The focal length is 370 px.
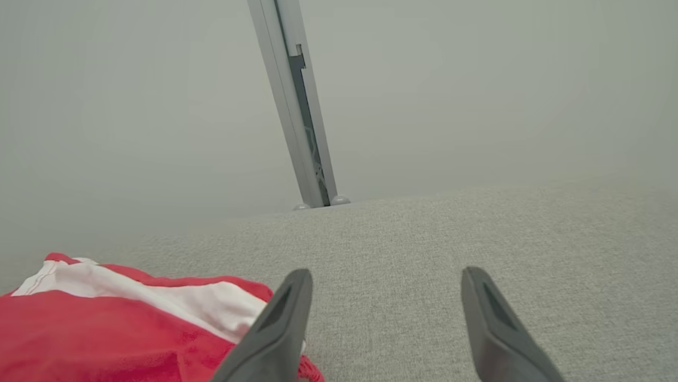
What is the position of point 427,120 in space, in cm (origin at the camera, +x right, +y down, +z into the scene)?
(15.4, -12.1, 65.4)

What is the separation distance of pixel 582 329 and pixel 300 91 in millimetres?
566

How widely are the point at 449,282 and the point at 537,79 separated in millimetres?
509

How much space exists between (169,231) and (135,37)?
374mm

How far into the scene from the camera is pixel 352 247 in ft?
1.00

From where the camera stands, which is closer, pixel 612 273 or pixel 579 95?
pixel 612 273

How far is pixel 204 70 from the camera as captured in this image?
0.64m

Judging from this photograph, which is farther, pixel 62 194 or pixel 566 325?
pixel 62 194

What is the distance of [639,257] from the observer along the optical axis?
0.23 metres

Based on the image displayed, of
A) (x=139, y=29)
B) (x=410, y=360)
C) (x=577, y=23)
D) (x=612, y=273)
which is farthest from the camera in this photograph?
(x=139, y=29)

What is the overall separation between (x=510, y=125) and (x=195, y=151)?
55.2 cm

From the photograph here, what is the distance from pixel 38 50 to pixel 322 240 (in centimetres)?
59.9

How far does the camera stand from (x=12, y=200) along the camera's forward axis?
74.7cm

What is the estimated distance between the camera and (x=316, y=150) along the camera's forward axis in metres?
0.70

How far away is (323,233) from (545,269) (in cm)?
18.8

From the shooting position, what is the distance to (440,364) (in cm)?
18.1

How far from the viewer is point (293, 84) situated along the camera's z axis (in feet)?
2.13

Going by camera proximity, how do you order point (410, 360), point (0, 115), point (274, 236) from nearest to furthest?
1. point (410, 360)
2. point (274, 236)
3. point (0, 115)

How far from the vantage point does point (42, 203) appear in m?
0.75

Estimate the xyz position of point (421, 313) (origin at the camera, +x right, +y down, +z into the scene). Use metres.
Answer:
(0.050, 0.075, 0.217)

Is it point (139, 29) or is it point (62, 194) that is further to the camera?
point (62, 194)

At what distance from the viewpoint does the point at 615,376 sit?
15.6 cm

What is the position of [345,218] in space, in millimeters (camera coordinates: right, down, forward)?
(7, 28, 371)
